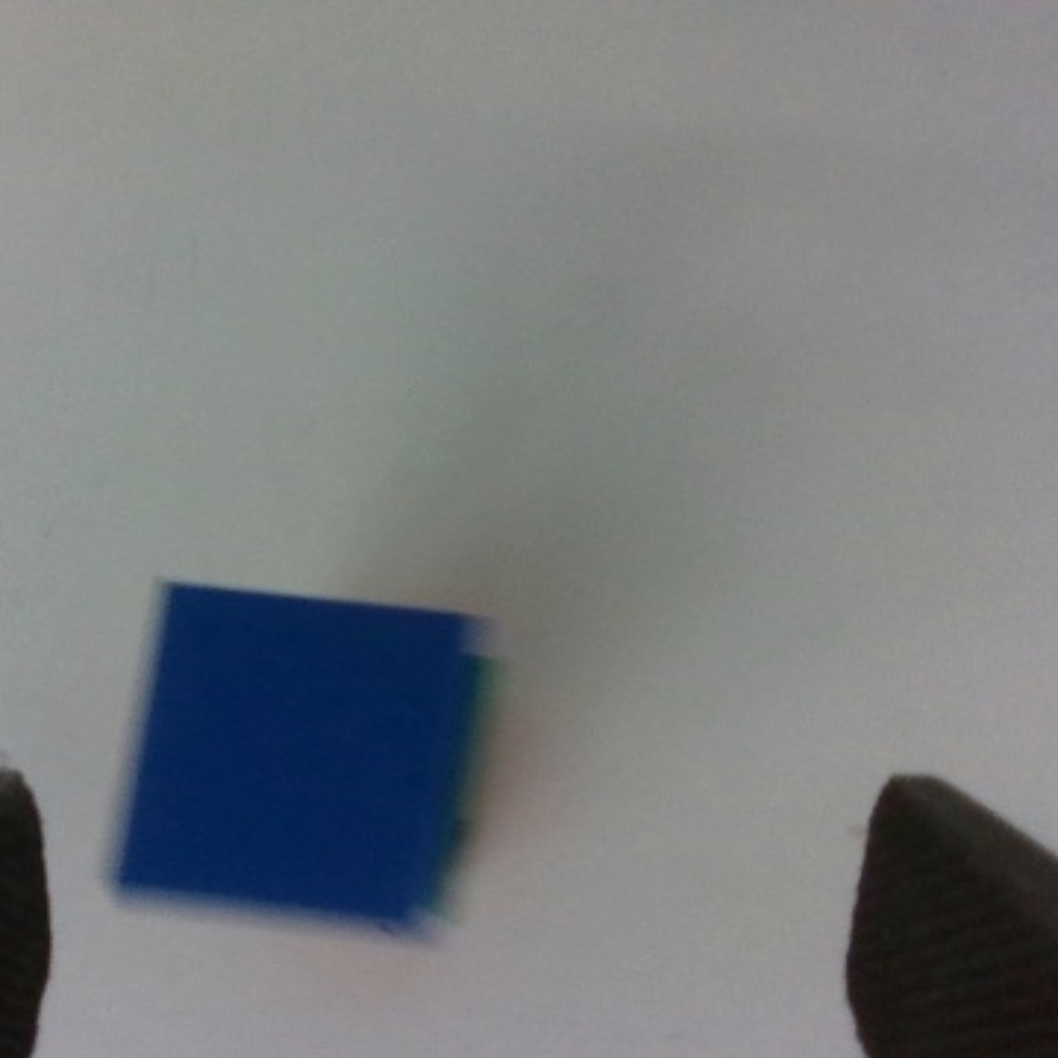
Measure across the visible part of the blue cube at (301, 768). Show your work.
Physical span ≈ 5.1 cm
Edge pixels: (280, 912), (327, 601)
Span in pixels = √((327 − 280)² + (912 − 601)²) = 315 px
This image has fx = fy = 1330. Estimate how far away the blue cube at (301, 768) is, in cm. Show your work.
Depth = focal length × physical span ÷ span in pixels = 1330 × 5.1 ÷ 315 = 21.5 cm
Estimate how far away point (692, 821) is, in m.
0.345
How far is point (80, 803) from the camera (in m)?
0.357
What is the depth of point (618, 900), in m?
0.342
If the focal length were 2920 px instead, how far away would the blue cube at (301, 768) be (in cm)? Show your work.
Depth = focal length × physical span ÷ span in pixels = 2920 × 5.1 ÷ 315 = 47.3 cm
